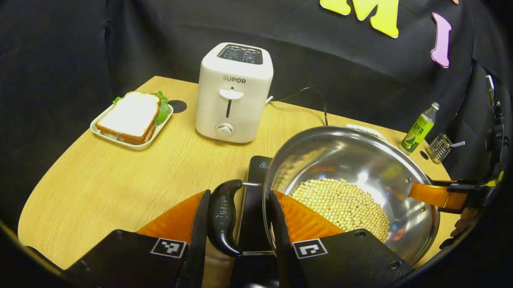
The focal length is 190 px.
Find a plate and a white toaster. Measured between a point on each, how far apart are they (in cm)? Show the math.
Plate: pixel (141, 147), depth: about 25.7 cm
White toaster: pixel (237, 63), depth: about 27.6 cm
Gap in the image plane: about 21.0 cm
Depth gap = 27.6 - 25.7 = 1.9 cm
Total distance = sqrt(gap in the image plane^2 + depth gap^2) = sqrt(21.0^2 + 1.9^2) = 21.1 cm
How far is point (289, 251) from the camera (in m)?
0.067
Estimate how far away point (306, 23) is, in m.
0.486
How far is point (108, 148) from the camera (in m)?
0.243
